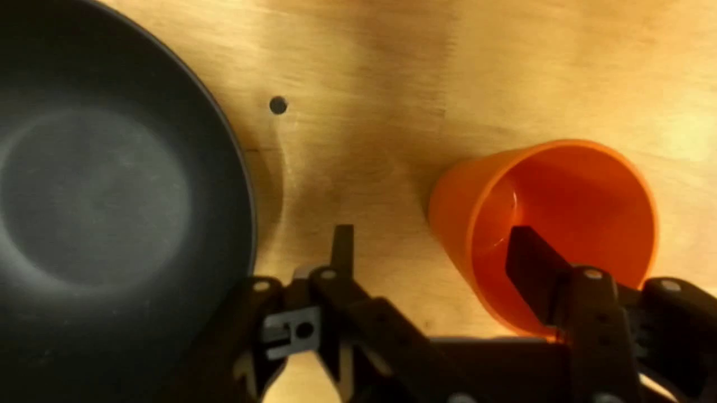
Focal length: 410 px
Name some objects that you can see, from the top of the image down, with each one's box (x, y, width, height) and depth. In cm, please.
- black bowl: [0, 0, 256, 403]; 20.9 cm
- orange plastic cup: [429, 140, 229, 195]; 18.4 cm

